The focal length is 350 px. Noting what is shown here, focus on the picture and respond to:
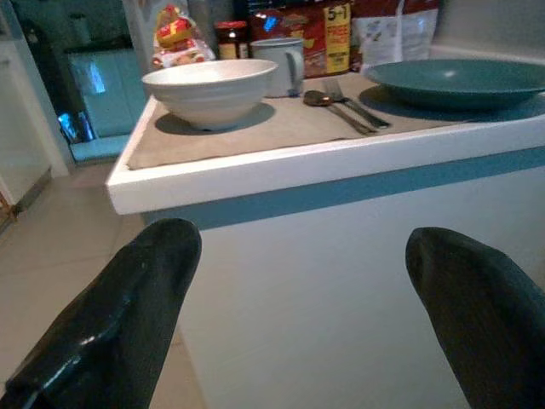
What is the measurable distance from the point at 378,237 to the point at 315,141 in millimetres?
150

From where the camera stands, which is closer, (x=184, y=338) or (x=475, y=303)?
(x=475, y=303)

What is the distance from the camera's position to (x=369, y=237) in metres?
0.42

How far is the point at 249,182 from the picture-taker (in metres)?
0.32

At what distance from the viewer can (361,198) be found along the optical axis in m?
0.38

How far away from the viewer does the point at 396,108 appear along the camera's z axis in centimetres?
44.3

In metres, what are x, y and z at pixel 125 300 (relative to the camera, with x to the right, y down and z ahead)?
(-0.027, 0.017, 0.062)

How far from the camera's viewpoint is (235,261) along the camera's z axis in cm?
38.8

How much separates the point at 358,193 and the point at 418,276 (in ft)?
0.95

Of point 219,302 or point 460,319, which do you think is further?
point 219,302

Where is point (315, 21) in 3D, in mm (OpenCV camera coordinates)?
(72, -325, 607)

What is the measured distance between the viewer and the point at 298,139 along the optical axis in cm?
36.7

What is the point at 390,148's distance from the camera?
346 mm

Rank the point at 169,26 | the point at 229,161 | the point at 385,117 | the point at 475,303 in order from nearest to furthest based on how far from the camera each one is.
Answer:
1. the point at 475,303
2. the point at 229,161
3. the point at 385,117
4. the point at 169,26

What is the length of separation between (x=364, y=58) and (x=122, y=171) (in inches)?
20.49

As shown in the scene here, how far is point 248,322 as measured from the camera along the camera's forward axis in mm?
446

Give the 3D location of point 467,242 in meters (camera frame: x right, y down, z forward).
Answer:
(0.046, 0.009, 0.082)

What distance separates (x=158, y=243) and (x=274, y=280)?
1.142 feet

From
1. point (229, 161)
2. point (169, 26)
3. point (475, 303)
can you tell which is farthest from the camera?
point (169, 26)

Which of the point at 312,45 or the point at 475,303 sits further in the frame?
the point at 312,45

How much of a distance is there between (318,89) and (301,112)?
0.416 ft

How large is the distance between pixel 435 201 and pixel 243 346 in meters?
0.31

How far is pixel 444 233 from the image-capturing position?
90 millimetres
